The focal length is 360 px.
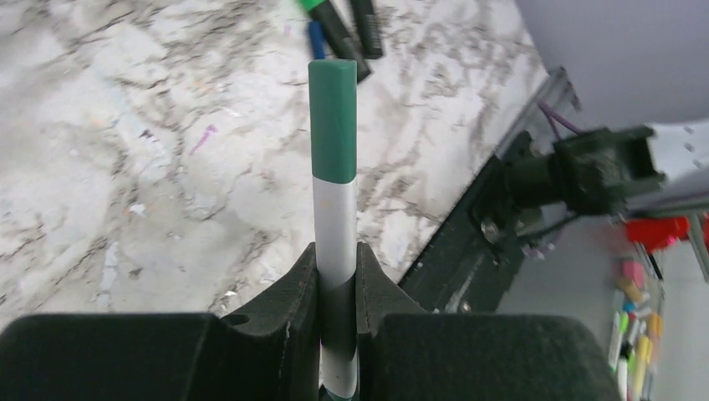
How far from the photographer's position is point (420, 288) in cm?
34.5

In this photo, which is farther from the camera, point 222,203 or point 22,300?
point 222,203

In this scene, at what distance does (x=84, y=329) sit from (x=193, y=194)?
0.711 feet

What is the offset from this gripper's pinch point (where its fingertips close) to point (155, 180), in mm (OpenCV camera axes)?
(-117, -34, 72)

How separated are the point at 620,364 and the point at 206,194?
68.9cm

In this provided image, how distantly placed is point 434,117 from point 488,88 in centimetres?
13.7

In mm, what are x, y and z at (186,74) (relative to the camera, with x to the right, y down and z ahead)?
(-115, -88, 242)

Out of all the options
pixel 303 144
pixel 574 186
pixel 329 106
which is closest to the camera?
pixel 329 106

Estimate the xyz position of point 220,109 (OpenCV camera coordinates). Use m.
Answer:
(-0.097, -0.067, 0.253)

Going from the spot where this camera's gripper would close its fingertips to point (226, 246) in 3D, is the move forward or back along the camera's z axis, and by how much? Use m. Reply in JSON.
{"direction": "forward", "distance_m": 0.092}

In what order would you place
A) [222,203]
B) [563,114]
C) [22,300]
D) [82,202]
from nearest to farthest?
[22,300] → [82,202] → [222,203] → [563,114]

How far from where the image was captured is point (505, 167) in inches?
18.03

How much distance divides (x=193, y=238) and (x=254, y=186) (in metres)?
0.055

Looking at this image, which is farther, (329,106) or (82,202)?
(82,202)

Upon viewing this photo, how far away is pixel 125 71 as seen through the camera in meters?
0.220

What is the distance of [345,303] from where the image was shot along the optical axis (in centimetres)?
10.9

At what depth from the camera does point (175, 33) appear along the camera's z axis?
24.2cm

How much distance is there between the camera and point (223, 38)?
26.3cm

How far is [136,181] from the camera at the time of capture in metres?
0.214

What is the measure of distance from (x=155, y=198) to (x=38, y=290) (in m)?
0.072

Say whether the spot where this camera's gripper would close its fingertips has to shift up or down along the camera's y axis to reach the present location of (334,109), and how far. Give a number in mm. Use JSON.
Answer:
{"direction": "up", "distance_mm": 42}

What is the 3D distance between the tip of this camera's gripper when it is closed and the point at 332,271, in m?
0.043

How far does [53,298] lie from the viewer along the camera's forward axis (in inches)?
7.23

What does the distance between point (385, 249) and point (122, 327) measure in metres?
0.299

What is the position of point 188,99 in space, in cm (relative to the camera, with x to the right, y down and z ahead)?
(-11.3, -7.0, 24.1)

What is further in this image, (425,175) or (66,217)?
(425,175)

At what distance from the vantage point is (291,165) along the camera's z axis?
28.1 centimetres
